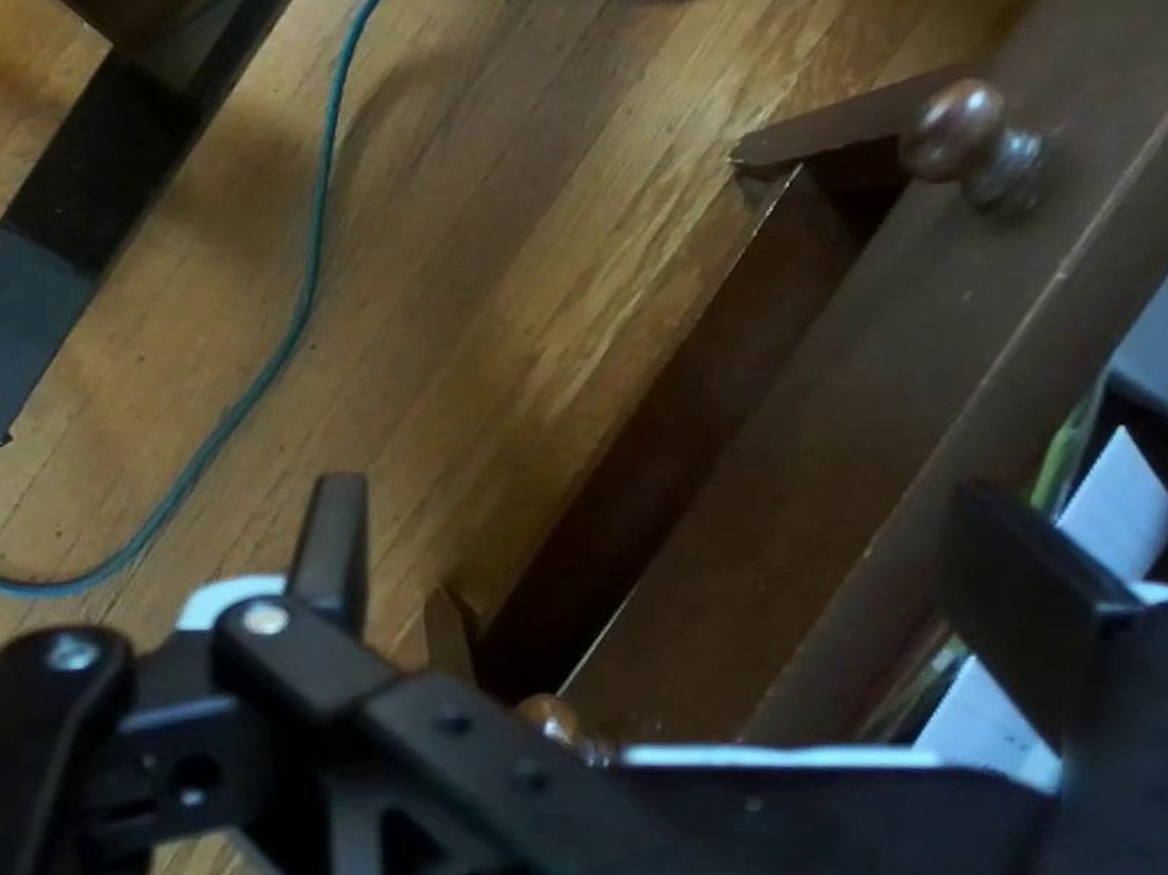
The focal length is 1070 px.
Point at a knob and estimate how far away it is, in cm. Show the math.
Pixel: (961, 146)
Endpoints: (919, 115), (1038, 173)
Size in the image = √((1038 − 919)² + (173 − 115)²) = 132 px
Physical size ≈ 3.1 cm
Depth = focal length × physical size / size in the image = 1070 × 3.1 / 132 = 25.1 cm
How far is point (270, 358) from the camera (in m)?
0.843
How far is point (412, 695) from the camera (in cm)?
9.5
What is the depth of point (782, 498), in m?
0.271
